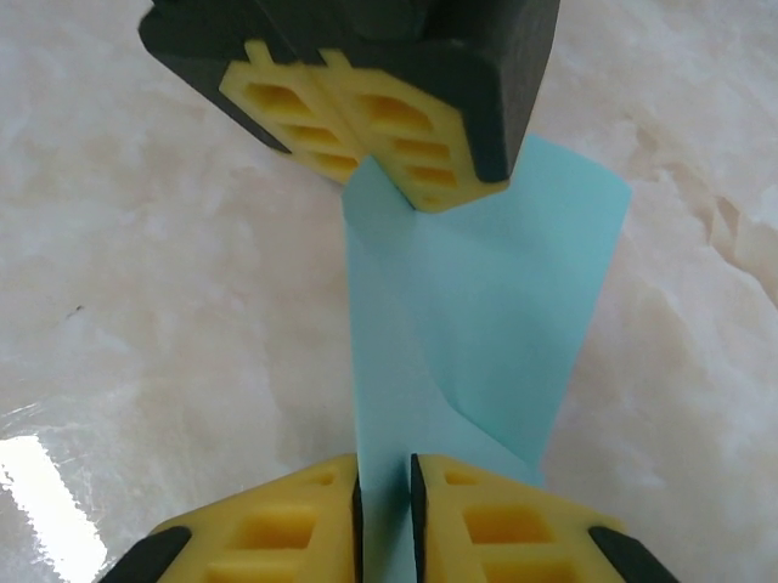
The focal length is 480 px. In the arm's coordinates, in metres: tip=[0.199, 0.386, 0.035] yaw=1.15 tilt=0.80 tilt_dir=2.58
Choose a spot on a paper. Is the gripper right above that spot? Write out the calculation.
Paper: pixel (486, 303)
Going straight down, the gripper lands at: (390, 476)
Offset right in the picture ~ 0.029 m
Offset up in the picture ~ 0.045 m
Picture right, in the arm's axes = (cos(yaw), sin(yaw)) = (cos(1.15), sin(1.15)) = (0.408, 0.913)
Picture up, in the arm's axes = (-sin(yaw), cos(yaw)) = (-0.913, 0.408)
Move = offset right * picture right + offset up * picture up = 0.029 * (0.408, 0.913) + 0.045 * (-0.913, 0.408) = (-0.029, 0.045) m
New position = tip + move = (0.199, 0.386) + (-0.029, 0.045) = (0.170, 0.431) m
Distance to move = sqrt((-0.029)**2 + 0.045**2) = 0.054 m
Lined up (within 0.02 m)? 0.054 >= 0.02, so no
